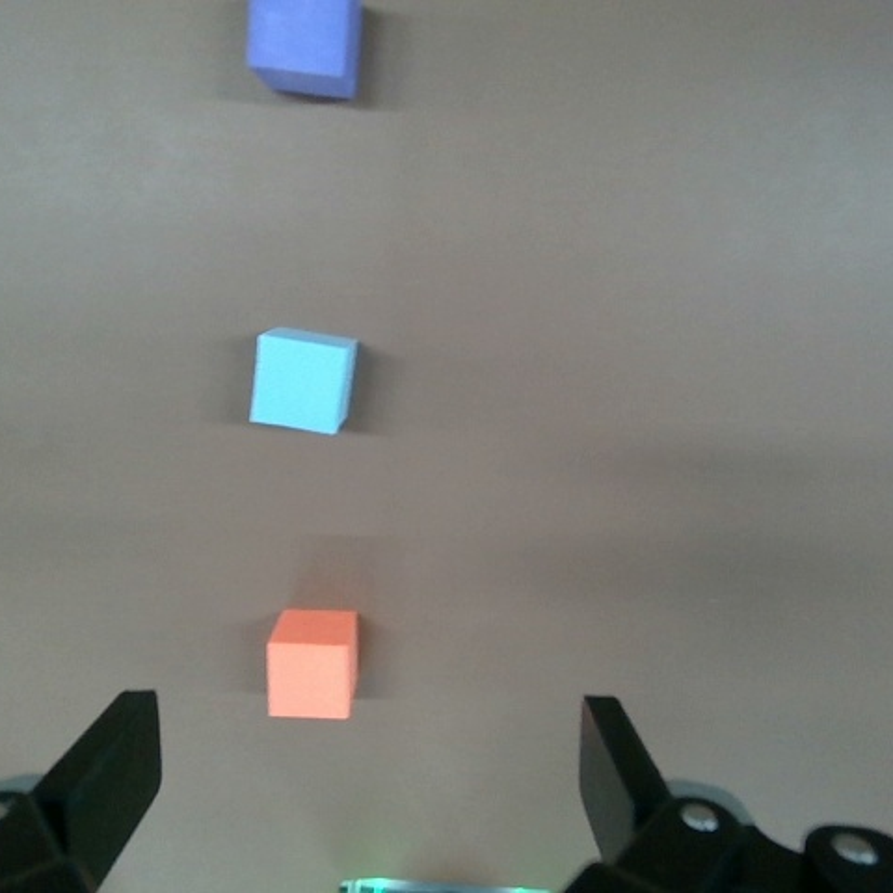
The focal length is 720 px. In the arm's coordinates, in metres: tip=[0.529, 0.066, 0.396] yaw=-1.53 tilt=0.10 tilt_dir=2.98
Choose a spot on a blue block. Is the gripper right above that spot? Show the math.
Blue block: pixel (304, 380)
Spot straight below the gripper: (416, 414)
Error right in the image ≈ -0.074 m
Error up in the image ≈ 0.035 m
Image right, in the arm's axes = (cos(yaw), sin(yaw)) = (cos(-1.53), sin(-1.53)) = (0.041, -0.999)
Image up, in the arm's axes = (-sin(yaw), cos(yaw)) = (0.999, 0.041)
Move = error right × image right + error up × image up = -0.074 × (0.041, -0.999) + 0.035 × (0.999, 0.041) = (0.032, 0.075) m
Target = tip + move = (0.529, 0.066) + (0.032, 0.075) = (0.561, 0.141) m
Length of the move = √(0.032² + 0.075²) = 0.082 m
Lined up (within 0.02 m)? 0.082 ≥ 0.02, so no
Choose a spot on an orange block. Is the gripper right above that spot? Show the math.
Orange block: pixel (313, 663)
Spot straight below the gripper: (416, 414)
Error right in the image ≈ -0.078 m
Error up in the image ≈ -0.180 m
Image right, in the arm's axes = (cos(yaw), sin(yaw)) = (cos(-1.53), sin(-1.53)) = (0.041, -0.999)
Image up, in the arm's axes = (-sin(yaw), cos(yaw)) = (0.999, 0.041)
Move = error right × image right + error up × image up = -0.078 × (0.041, -0.999) + (-0.180) × (0.999, 0.041) = (-0.183, 0.071) m
Target = tip + move = (0.529, 0.066) + (-0.183, 0.071) = (0.346, 0.137) m
Length of the move = √((-0.183)² + 0.071²) = 0.196 m
Lined up (within 0.02 m)? 0.196 ≥ 0.02, so no
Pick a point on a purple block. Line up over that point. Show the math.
Purple block: pixel (304, 45)
Spot straight below the gripper: (416, 414)
Error right in the image ≈ -0.064 m
Error up in the image ≈ 0.242 m
Image right, in the arm's axes = (cos(yaw), sin(yaw)) = (cos(-1.53), sin(-1.53)) = (0.041, -0.999)
Image up, in the arm's axes = (-sin(yaw), cos(yaw)) = (0.999, 0.041)
Move = error right × image right + error up × image up = -0.064 × (0.041, -0.999) + 0.242 × (0.999, 0.041) = (0.239, 0.074) m
Target = tip + move = (0.529, 0.066) + (0.239, 0.074) = (0.768, 0.140) m
Length of the move = √(0.239² + 0.074²) = 0.250 m
Already lined up (within 0.02 m)? 0.250 ≥ 0.02, so no
